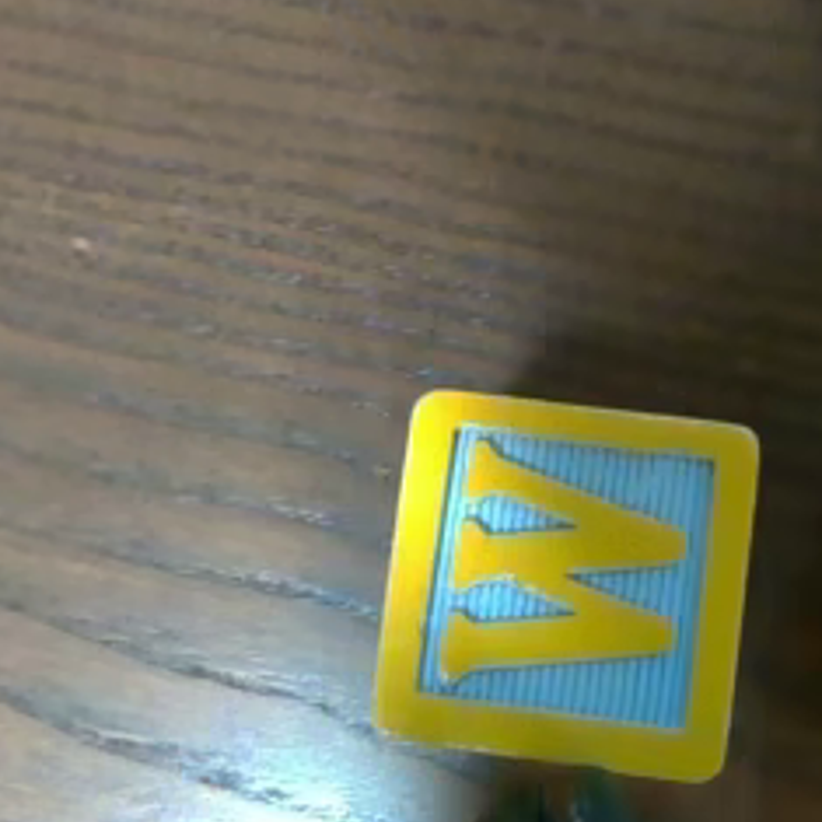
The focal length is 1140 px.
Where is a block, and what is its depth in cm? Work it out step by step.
Position in the image: (564, 603)
Edges: (394, 563), (741, 607)
Apparent size = sqrt((741 - 394)^2 + (607 - 563)^2) = 350 px
Real size: about 2.9 cm
Distance = focal length * real size / apparent size = 1140 * 2.9 / 350 = 9.4 cm
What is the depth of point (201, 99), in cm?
13.3
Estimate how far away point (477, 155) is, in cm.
13.0
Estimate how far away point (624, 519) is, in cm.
9.4
